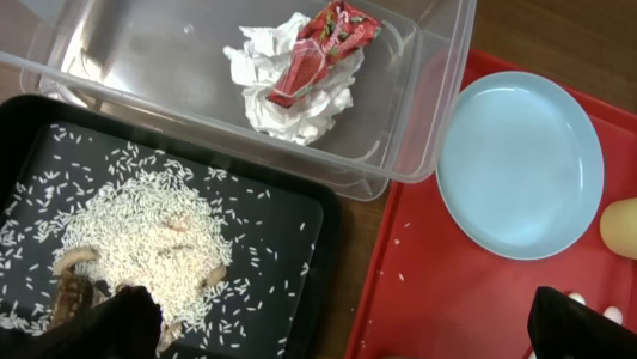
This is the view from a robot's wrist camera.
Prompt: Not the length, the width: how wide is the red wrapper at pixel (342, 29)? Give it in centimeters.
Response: roughly 4.3 cm

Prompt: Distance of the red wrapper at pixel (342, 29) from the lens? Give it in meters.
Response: It's 0.346 m away.

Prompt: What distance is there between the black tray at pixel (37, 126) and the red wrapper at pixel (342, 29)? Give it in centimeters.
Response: approx 26.4 cm

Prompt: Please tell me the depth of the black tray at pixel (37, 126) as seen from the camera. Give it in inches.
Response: The black tray at pixel (37, 126) sits about 12.2 in away.

